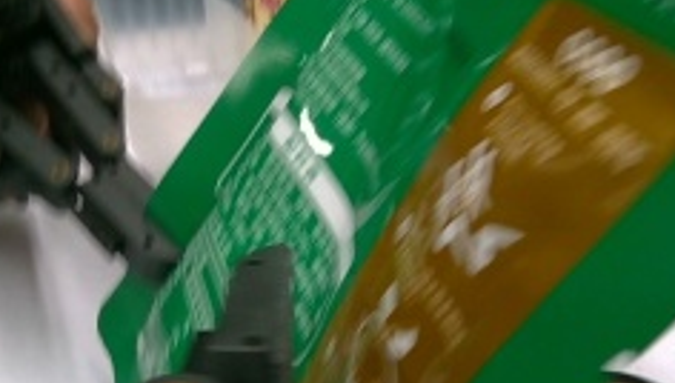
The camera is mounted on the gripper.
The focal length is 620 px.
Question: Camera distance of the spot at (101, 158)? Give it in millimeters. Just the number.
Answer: 209

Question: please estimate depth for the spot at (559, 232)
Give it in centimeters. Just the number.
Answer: 6.9

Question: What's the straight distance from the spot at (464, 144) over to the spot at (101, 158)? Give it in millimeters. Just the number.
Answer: 157

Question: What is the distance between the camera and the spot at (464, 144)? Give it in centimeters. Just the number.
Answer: 8.6

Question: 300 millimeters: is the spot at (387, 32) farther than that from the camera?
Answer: No

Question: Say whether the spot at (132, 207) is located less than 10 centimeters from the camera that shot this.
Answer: No

